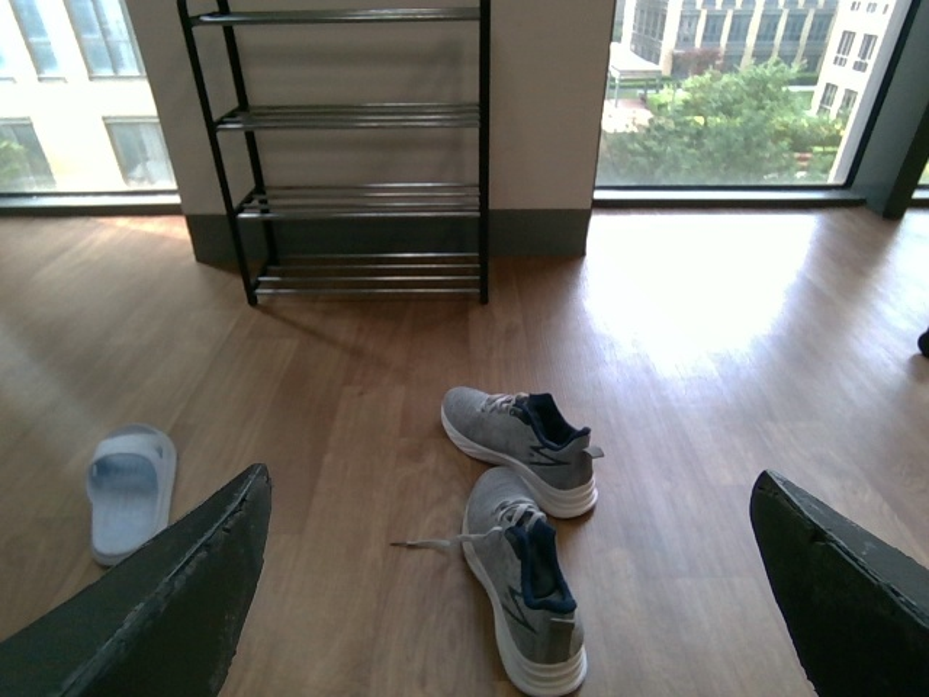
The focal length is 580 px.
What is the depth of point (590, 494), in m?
0.73
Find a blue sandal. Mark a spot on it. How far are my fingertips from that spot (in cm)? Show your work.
Where the fingertips would meet: at (510, 485), depth ≈ 10.0 cm
Blue sandal: at (128, 487), depth ≈ 74.9 cm
Ahead = object depth − fingertip depth = 74.9 − 10.0 = 64.9 cm
Right of the fingertips ≈ -44.7 cm
Down from the fingertips ≈ 15.0 cm
Distance = √(ahead² + right² + down²) = √(64.9² + (-44.7)² + 15.0²) = 80.2 cm
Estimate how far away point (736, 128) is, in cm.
173.3
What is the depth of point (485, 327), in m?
1.14
